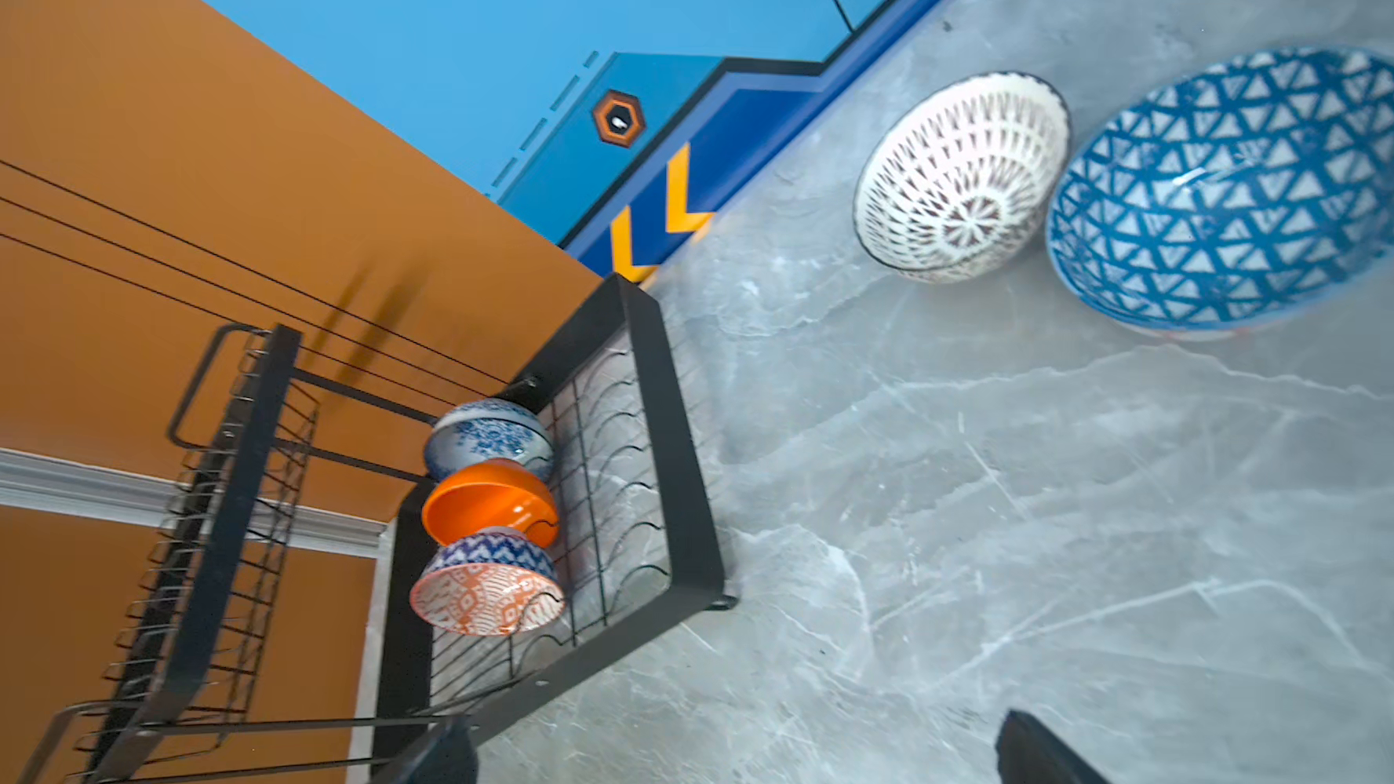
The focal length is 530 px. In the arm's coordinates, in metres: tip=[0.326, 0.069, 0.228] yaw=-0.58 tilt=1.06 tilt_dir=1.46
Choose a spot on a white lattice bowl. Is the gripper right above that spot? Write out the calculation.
White lattice bowl: at (962, 173)
Spot straight below the gripper: (1020, 709)
Error right in the picture ≈ 0.032 m (measured in the arm's xy plane; from this camera angle, the point appears left of the landing spot)
Error up in the picture ≈ 0.284 m
Picture right, in the arm's axes = (cos(yaw), sin(yaw)) = (cos(-0.58), sin(-0.58)) = (0.836, -0.548)
Picture up, in the arm's axes = (-sin(yaw), cos(yaw)) = (0.548, 0.836)
Move = error right · picture right + error up · picture up = 0.032 · (0.836, -0.548) + 0.284 · (0.548, 0.836) = (0.182, 0.220) m
Goal = tip + move = (0.326, 0.069) + (0.182, 0.220) = (0.508, 0.289) m
Length of the move = √(0.182² + 0.220²) = 0.286 m
Lined up (within 0.02 m)? 0.286 ≥ 0.02, so no
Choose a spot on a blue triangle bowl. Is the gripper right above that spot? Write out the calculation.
Blue triangle bowl: at (1248, 187)
Spot straight below the gripper: (1020, 709)
Error right in the picture ≈ 0.142 m
Error up in the picture ≈ 0.202 m
Picture right, in the arm's axes = (cos(yaw), sin(yaw)) = (cos(-0.58), sin(-0.58)) = (0.836, -0.548)
Picture up, in the arm's axes = (-sin(yaw), cos(yaw)) = (0.548, 0.836)
Move = error right · picture right + error up · picture up = 0.142 · (0.836, -0.548) + 0.202 · (0.548, 0.836) = (0.229, 0.091) m
Goal = tip + move = (0.326, 0.069) + (0.229, 0.091) = (0.555, 0.160) m
Length of the move = √(0.229² + 0.091²) = 0.246 m
Lined up (within 0.02 m)? 0.246 ≥ 0.02, so no
